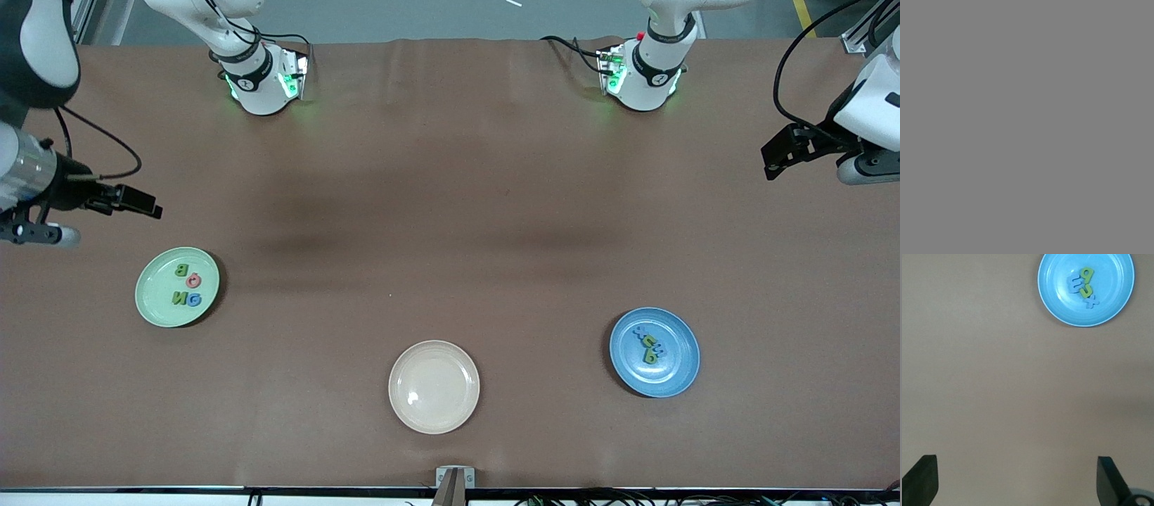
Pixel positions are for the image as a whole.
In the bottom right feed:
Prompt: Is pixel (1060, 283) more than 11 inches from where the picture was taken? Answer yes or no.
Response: yes

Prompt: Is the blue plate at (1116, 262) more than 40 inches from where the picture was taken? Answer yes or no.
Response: no

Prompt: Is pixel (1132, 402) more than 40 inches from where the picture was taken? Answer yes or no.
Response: no

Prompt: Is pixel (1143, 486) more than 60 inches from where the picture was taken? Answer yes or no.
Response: no

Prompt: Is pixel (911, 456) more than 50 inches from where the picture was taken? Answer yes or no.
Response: no

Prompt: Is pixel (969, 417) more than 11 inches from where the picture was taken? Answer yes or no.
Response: yes

